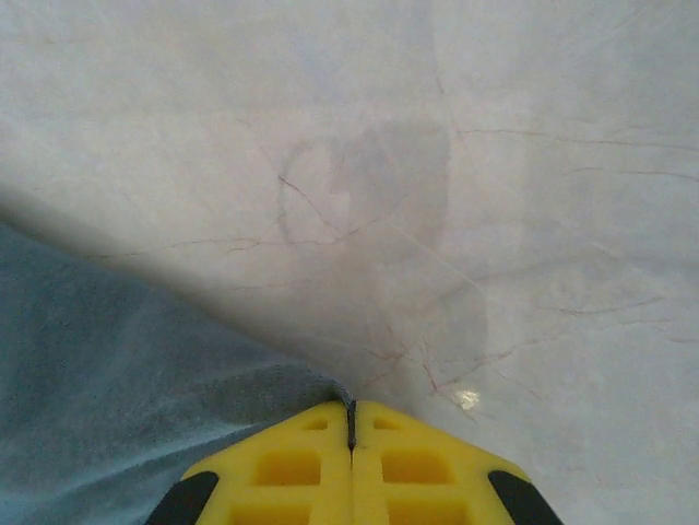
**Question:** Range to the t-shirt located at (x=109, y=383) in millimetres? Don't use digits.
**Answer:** one hundred ten millimetres

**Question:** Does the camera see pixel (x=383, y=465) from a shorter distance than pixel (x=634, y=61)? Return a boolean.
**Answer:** true

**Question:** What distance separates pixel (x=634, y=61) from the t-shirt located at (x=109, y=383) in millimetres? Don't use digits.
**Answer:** one hundred forty-six millimetres

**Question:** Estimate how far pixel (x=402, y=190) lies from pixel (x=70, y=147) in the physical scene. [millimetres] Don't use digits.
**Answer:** eighty-five millimetres

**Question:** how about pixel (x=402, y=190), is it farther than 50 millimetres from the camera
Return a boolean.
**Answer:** true

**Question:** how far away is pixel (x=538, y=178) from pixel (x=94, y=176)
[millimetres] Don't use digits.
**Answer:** one hundred ten millimetres

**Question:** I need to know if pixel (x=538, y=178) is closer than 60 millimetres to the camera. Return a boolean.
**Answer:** false

